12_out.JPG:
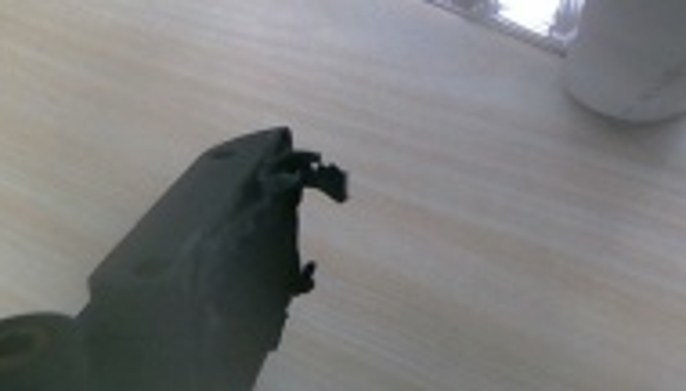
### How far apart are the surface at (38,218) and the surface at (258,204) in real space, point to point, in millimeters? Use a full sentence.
The straight-line distance between the surface at (38,218) and the surface at (258,204) is 229 millimetres.

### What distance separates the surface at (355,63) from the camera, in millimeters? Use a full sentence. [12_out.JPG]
Looking through the camera, the surface at (355,63) is about 262 millimetres away.

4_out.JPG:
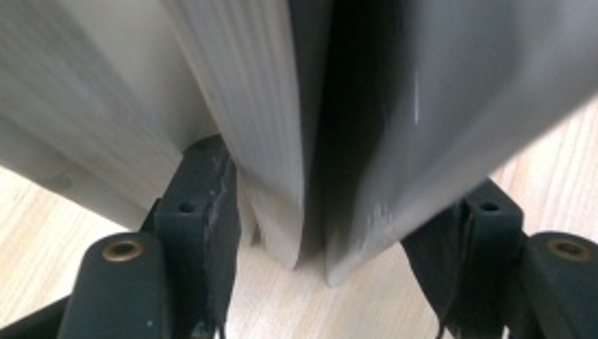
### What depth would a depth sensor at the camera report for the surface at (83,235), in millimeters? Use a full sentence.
The camera is separated from the surface at (83,235) by 228 millimetres.

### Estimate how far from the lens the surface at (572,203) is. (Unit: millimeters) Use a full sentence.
The depth of the surface at (572,203) is 232 millimetres.

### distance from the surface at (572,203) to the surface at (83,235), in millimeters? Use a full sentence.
Going straight from the surface at (572,203) to the surface at (83,235) covers 236 millimetres.

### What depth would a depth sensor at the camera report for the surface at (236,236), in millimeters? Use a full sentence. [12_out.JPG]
Along the camera's viewing axis, the surface at (236,236) is 83 millimetres out.

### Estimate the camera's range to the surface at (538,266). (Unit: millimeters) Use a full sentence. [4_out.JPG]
The depth of the surface at (538,266) is 69 millimetres.

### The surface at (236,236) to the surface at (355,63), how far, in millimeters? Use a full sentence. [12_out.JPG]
Between the surface at (236,236) and the surface at (355,63), the distance is 186 millimetres.

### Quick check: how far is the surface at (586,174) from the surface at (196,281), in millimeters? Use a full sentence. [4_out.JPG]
distance from the surface at (586,174) to the surface at (196,281) is roughly 223 millimetres

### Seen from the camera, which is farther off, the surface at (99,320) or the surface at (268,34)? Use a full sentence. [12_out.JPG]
Between the surface at (268,34) and the surface at (99,320), the one that lies farther from the camera is the surface at (268,34).

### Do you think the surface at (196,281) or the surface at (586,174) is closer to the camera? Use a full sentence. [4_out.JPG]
Of the surface at (196,281) and the surface at (586,174), the one in front from the camera's view is the surface at (196,281).

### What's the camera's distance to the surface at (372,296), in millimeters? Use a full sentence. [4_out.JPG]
The range from the camera to the surface at (372,296) is 220 millimetres.

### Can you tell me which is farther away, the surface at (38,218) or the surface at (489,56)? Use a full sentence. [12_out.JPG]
Of the surface at (38,218) and the surface at (489,56), the one sitting further away is the surface at (38,218).

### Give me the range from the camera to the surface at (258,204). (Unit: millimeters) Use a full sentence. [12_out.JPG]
The range from the camera to the surface at (258,204) is 88 millimetres.

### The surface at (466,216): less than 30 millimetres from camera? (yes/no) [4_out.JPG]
no

